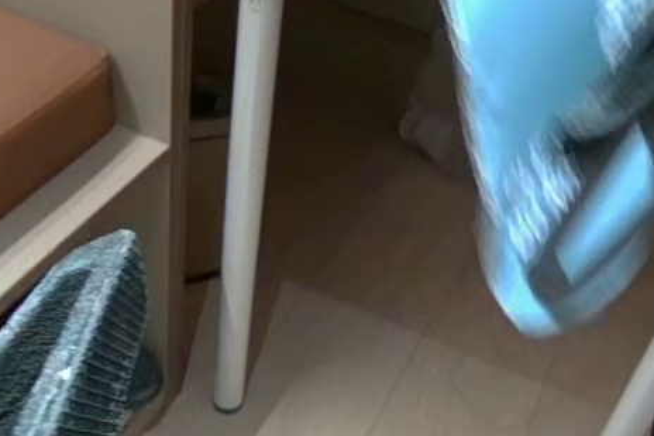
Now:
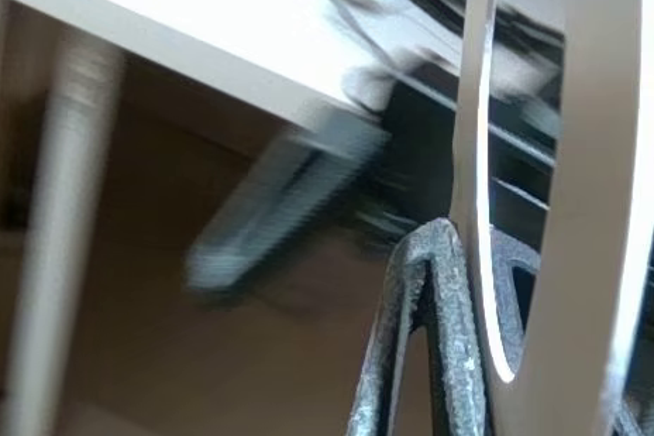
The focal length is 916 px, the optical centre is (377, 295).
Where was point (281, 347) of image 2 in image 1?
[463, 218]
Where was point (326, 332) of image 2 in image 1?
hidden
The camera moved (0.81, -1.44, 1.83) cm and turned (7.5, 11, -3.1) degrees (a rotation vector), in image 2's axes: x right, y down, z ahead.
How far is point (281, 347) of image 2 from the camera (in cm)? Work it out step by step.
Match in image 1: (463, 218)
Lens distortion: small
Corrected for the turn = (463, 218) rotated by (-7.5, -11, 3.1) degrees = (287, 338)
Shift in y = 338 − 347 = -9 px, too small to triangulate
Depth by eye ≈ 158.1 cm
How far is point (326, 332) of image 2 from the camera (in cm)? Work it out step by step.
Match in image 1: hidden, so can't triangulate
Depth by eye ≈ 165.3 cm
